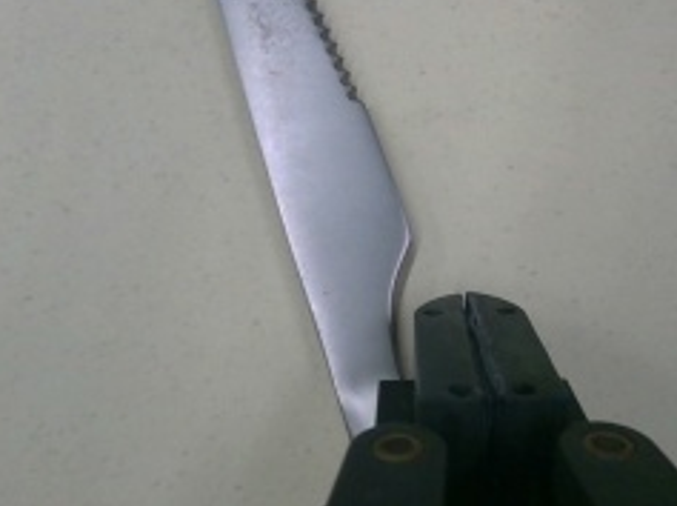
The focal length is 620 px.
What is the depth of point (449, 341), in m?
0.087
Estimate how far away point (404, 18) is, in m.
0.120
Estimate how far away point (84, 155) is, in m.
0.116
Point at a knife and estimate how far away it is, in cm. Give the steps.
Position in the image: (324, 155)
Edge pixels: (278, 199), (388, 165)
Size in the image = sqrt((388 - 278)^2 + (199 - 165)^2) = 115 px
Physical size: about 2.1 cm
Distance = focal length * physical size / size in the image = 620 * 2.1 / 115 = 11.3 cm
